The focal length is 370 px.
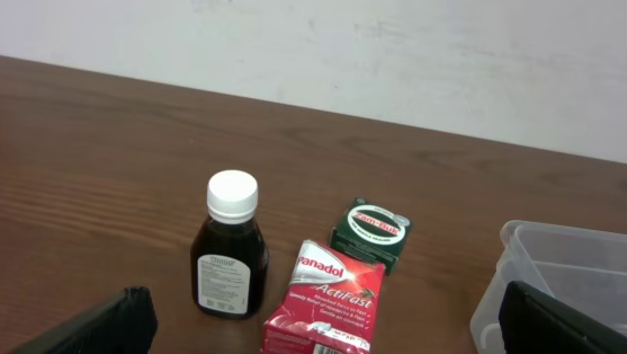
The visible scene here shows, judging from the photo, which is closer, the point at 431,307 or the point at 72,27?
the point at 431,307

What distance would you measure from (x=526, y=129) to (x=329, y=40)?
36.1 cm

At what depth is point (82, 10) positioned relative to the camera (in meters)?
0.552

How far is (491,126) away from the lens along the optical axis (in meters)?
0.607

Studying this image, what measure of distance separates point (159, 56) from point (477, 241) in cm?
53.2

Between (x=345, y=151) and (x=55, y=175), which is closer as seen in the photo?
(x=55, y=175)

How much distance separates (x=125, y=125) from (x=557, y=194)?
59.6 cm

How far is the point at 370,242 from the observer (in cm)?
32.4

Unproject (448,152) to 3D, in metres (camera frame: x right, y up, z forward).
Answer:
(0.208, 0.037, 0.559)

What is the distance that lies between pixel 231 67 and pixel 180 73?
8.6 cm

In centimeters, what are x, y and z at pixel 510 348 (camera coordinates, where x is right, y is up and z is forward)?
(5.0, -4.3, 9.1)

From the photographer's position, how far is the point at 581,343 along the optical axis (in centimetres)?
6.5

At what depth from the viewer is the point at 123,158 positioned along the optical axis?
0.415 meters

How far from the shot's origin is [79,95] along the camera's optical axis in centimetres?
52.6

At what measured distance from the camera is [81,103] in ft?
1.668

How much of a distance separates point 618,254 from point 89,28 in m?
0.708

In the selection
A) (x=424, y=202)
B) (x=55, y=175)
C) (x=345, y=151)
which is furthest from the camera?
(x=345, y=151)

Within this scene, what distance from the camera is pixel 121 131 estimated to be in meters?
0.463

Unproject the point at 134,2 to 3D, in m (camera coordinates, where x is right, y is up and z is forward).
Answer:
(-0.266, 0.259, 0.541)

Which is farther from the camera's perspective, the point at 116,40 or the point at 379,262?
the point at 116,40

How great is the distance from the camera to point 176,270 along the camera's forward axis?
0.299 metres

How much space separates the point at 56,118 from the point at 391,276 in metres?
0.447

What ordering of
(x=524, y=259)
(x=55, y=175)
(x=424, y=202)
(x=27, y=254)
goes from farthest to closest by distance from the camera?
1. (x=424, y=202)
2. (x=55, y=175)
3. (x=27, y=254)
4. (x=524, y=259)
